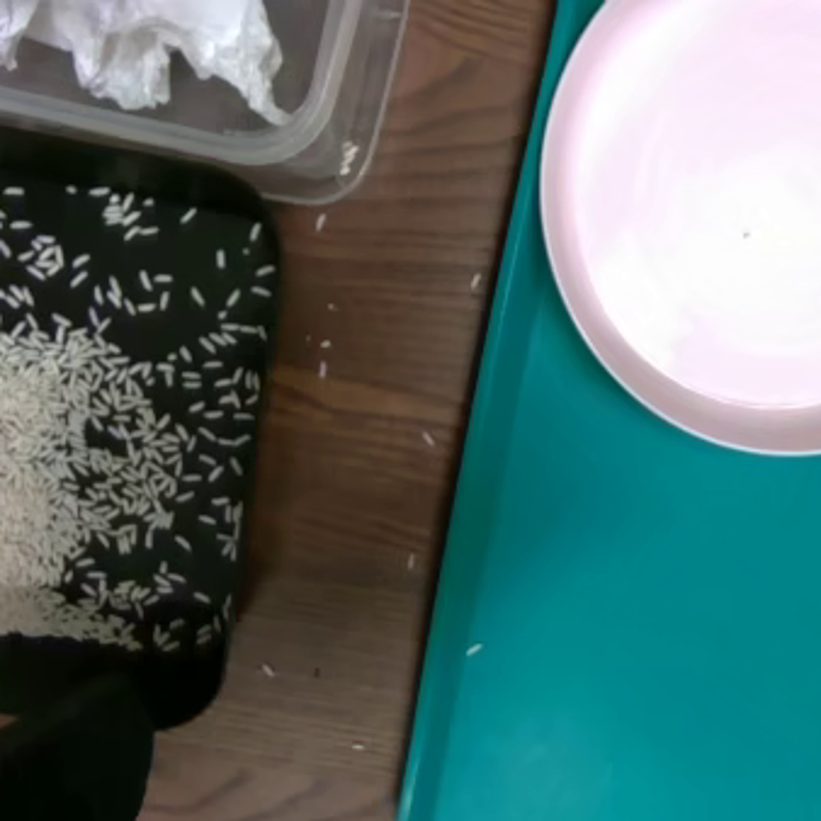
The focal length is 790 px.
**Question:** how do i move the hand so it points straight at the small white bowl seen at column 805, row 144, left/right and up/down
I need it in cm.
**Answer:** 10.1 right and 4.3 up

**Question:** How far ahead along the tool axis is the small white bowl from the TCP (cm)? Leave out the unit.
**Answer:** 23.6

